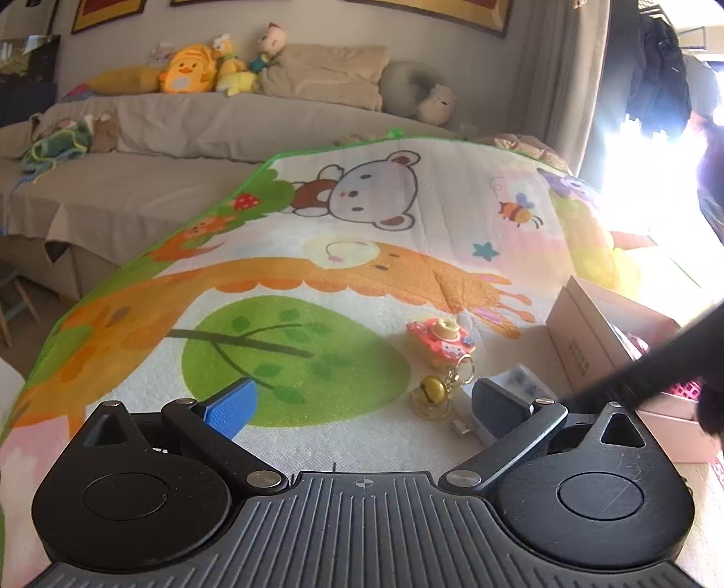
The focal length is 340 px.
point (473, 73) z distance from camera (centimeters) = 112
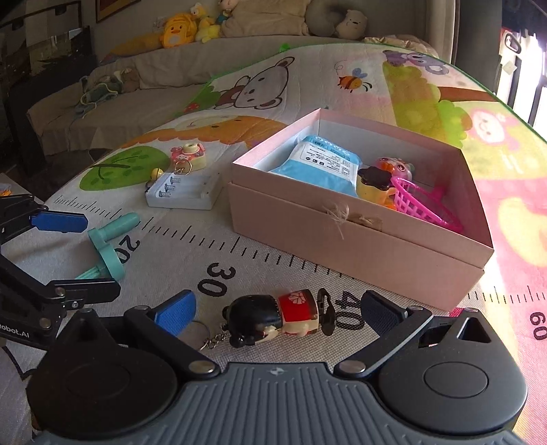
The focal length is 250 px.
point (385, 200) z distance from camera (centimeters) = 21
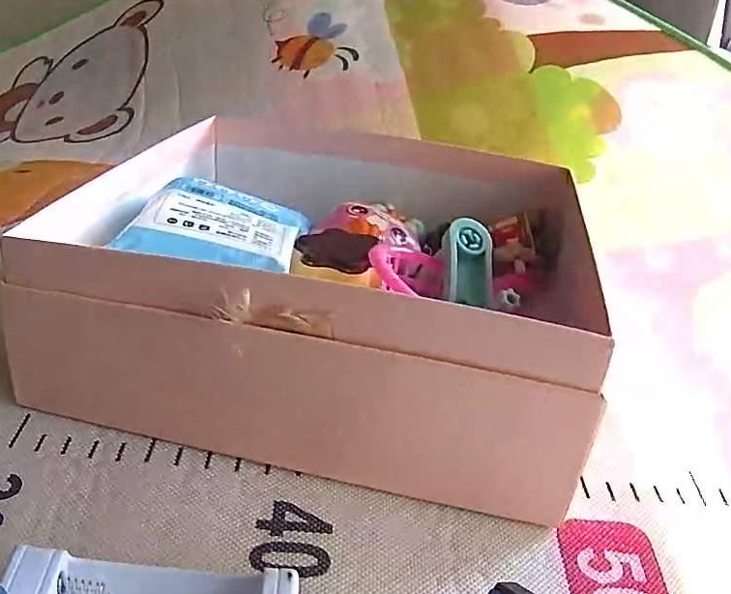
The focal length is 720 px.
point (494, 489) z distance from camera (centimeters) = 22
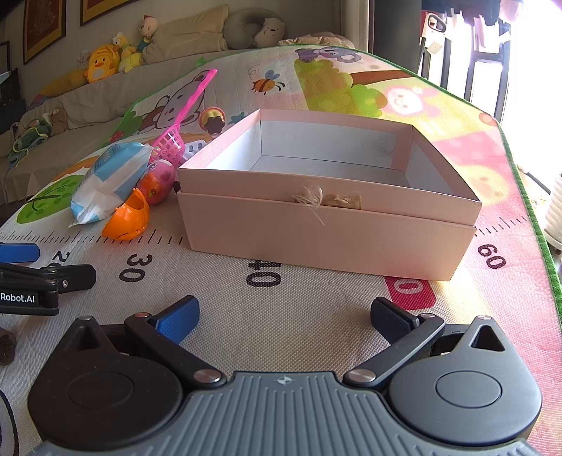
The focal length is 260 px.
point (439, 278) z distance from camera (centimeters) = 17
